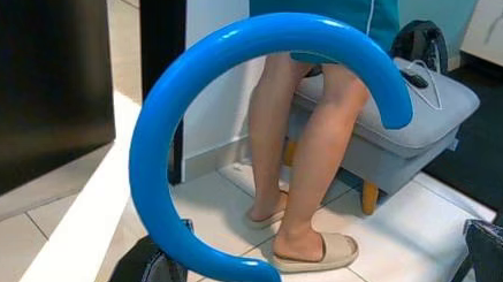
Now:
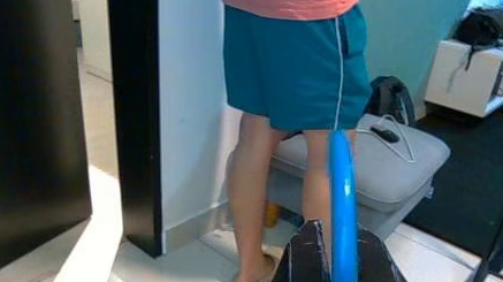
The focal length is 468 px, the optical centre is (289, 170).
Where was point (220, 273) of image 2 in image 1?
[236, 205]
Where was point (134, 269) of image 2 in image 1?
hidden
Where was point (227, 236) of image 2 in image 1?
[245, 170]
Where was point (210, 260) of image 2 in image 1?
[227, 192]
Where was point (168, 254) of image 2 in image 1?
[187, 183]
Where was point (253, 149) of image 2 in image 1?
[277, 82]
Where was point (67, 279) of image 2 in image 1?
[89, 197]
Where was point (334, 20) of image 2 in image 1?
out of view
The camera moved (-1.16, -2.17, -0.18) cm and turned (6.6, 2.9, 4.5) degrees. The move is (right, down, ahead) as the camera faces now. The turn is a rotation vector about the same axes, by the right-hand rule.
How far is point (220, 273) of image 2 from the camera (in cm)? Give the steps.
In image 1: (236, 205)
Lens distortion: small
Without the rotation = (236, 205) rotated by (-6.6, -2.9, -4.5) degrees = (216, 265)
Disparity in y = 265 - 273 = -8 px, too small to triangulate
Depth by eye ≈ 128.4 cm
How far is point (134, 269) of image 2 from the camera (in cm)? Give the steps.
In image 1: hidden, so can't triangulate
Depth by eye ≈ 125.8 cm
